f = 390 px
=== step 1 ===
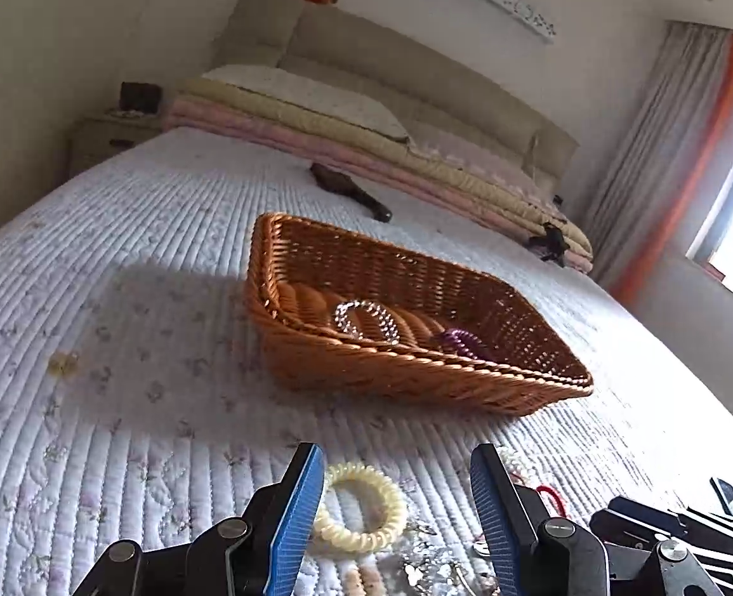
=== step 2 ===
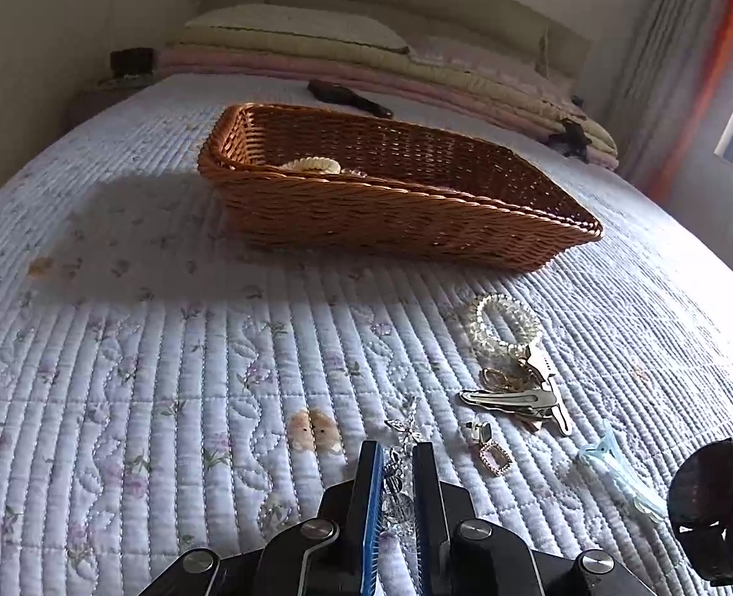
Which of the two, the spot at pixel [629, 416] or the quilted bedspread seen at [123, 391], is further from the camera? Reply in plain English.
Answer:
I think the spot at pixel [629, 416].
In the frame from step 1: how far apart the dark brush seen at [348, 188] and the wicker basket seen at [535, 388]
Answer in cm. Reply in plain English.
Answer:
68 cm
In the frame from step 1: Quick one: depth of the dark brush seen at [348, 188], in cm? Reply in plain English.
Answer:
Maybe 84 cm.
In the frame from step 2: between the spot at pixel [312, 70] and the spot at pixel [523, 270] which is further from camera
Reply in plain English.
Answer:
It would be the spot at pixel [312, 70].
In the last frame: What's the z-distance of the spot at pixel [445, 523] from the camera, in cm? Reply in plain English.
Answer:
Around 7 cm.
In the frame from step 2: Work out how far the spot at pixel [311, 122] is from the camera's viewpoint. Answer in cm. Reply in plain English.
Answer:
That's 33 cm.
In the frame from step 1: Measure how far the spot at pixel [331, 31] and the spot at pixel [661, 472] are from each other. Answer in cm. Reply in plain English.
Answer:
Straight line: 183 cm.
